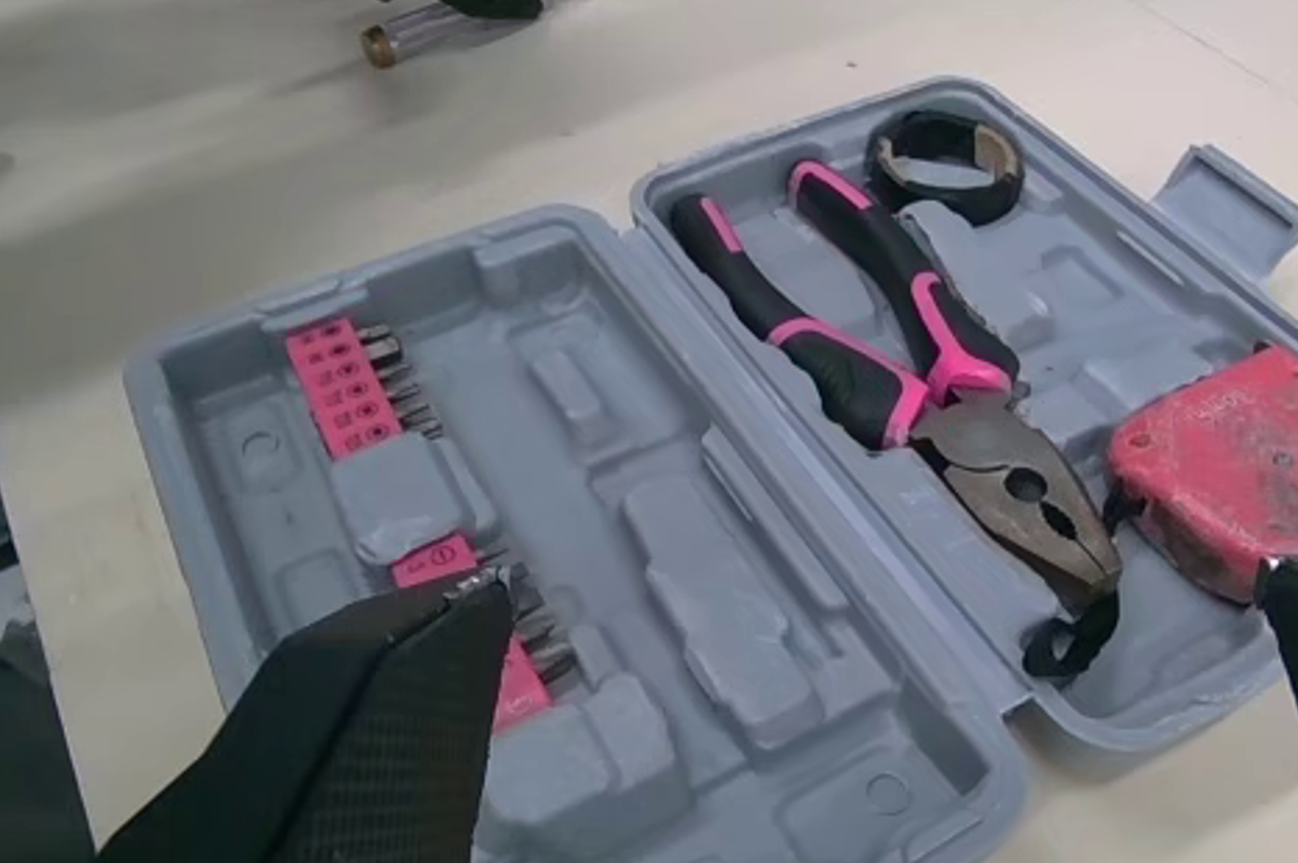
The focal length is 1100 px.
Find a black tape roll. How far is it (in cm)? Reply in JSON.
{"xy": [934, 137], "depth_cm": 32.4}
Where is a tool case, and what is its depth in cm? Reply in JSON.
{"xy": [772, 755], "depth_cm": 20.1}
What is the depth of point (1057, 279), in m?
0.29
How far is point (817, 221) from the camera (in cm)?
30.1
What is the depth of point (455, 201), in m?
0.32
